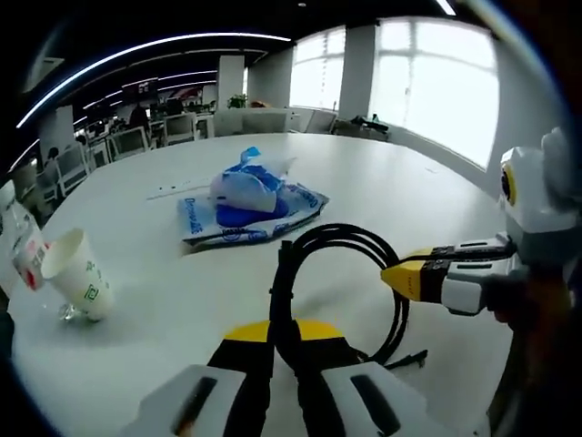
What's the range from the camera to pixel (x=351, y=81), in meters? Approximately 1.968 metres.
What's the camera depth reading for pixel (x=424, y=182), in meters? Approximately 0.571 metres.
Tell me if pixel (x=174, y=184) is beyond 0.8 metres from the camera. No.
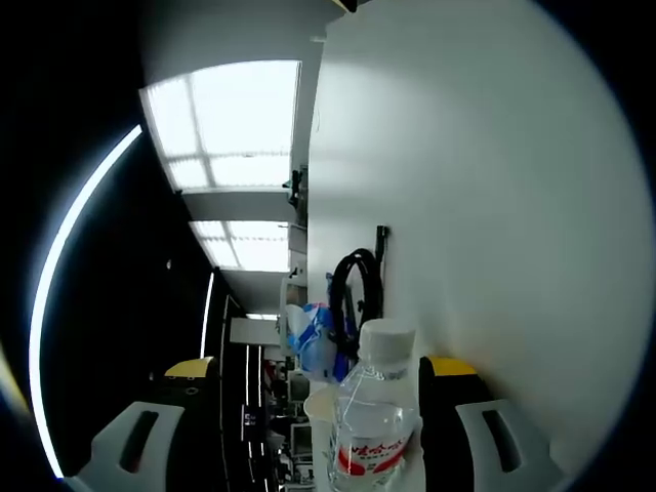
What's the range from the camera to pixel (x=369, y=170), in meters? Approximately 0.254 metres.
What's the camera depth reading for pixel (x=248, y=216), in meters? Approximately 3.364 metres.
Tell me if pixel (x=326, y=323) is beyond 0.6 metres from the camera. No.
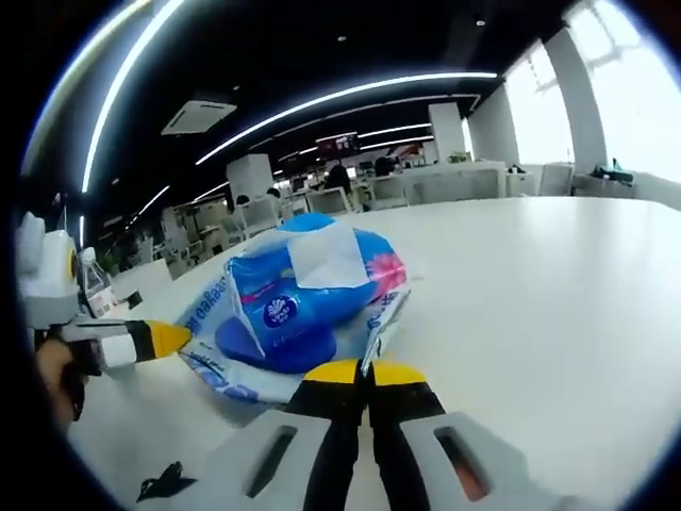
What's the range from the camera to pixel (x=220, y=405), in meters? Approximately 0.139 metres.
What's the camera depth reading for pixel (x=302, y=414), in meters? Approximately 0.063 metres.
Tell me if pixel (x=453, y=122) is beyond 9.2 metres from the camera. No.
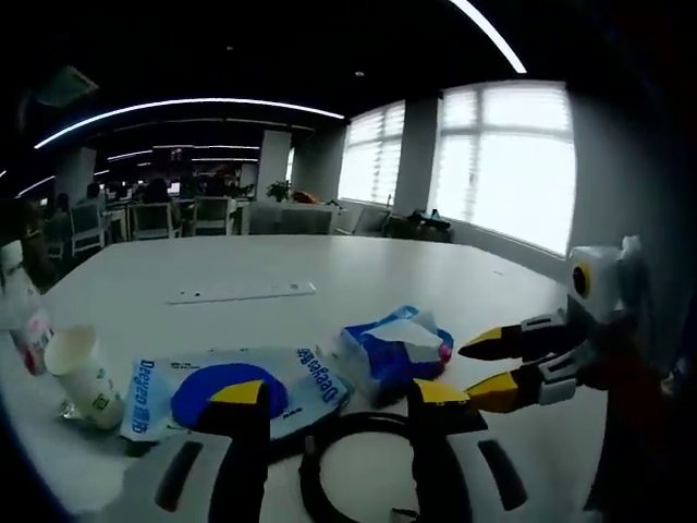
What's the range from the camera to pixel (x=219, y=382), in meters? Approximately 0.177 metres.
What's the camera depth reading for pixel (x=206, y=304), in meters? Approximately 0.345 metres.
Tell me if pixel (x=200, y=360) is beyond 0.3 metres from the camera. No.
